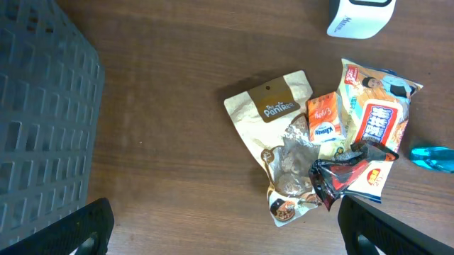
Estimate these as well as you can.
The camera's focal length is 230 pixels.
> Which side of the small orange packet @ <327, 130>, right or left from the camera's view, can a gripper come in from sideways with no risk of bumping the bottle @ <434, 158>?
Left
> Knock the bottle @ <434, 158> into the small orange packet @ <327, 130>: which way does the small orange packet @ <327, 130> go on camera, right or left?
Left
